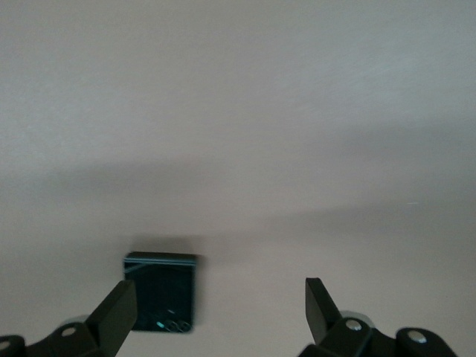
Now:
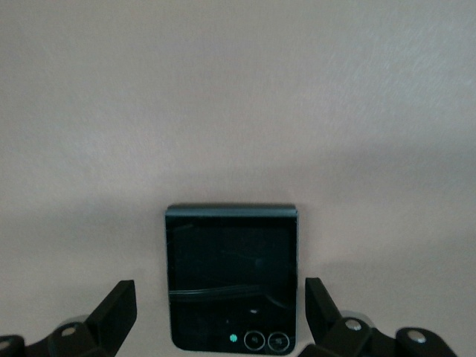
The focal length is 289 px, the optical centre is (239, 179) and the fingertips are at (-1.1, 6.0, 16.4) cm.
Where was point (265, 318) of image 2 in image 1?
[177, 315]
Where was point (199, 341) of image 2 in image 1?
[141, 326]
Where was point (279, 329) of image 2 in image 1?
[185, 321]
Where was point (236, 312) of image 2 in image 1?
[162, 311]
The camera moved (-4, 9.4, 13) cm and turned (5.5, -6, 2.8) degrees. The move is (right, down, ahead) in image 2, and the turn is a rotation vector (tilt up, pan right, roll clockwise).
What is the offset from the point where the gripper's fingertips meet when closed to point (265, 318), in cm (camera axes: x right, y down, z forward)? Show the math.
Same point in image 1: (177, 315)
Lens distortion: small
Without the rotation = (177, 315) rotated by (-5.5, 6, -2.8) degrees = (213, 350)
Disparity in x = 213 - 265 = -52 px
Pixels from centre = 213 - 239 = -26 px
Depth = (focal length * move right - pixels from centre * move ahead) / disparity = (289 * (-4) - (-26) * 13) / (-52) = (-1156 - (-338)) / (-52) = -818 / (-52) = 15.7 cm
Right of the camera = (x - centre x) * depth / focal length = (265 - 239) * 15.7 / 289 = 1.4 cm
Down from the camera = (y - centre y) * depth / focal length = (318 - 179) * 15.7 / 289 = 7.6 cm
Offset = (right, down, depth) - fingertips = (1.4, 7.6, 15.7) - (-1.1, 6.0, 16.4) = (2.5, 1.6, -0.7) cm
Between the fingers? maybe
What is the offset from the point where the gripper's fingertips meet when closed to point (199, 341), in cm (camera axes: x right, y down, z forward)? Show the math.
Same point in image 1: (141, 326)
Lens distortion: small, but the parallax is too slight for a reliable depth
Depth by eye: about 16.0 cm
Right of the camera = (x - centre x) * depth / focal length = (199 - 239) * 16.0 / 289 = -2.2 cm
Down from the camera = (y - centre y) * depth / focal length = (341 - 179) * 16.0 / 289 = 9.0 cm
Offset = (right, down, depth) - fingertips = (-2.2, 9.0, 16.0) - (-1.1, 6.0, 16.4) = (-1.1, 3.0, -0.4) cm
Between the fingers? no
